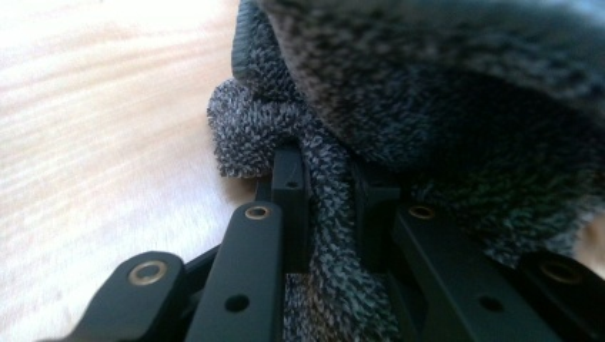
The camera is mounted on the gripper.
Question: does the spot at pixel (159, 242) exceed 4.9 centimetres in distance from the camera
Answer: yes

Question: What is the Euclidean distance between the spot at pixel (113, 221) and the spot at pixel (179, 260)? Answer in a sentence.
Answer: As the crow flies, the spot at pixel (113, 221) to the spot at pixel (179, 260) is 6.4 centimetres.

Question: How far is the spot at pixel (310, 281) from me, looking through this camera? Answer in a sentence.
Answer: From the viewpoint of this photo, the spot at pixel (310, 281) is 8.5 centimetres away.

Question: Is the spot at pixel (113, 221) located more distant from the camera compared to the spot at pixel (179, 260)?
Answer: yes

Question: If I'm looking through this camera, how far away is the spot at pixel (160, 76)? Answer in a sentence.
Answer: The spot at pixel (160, 76) has a depth from the camera of 13.7 centimetres.

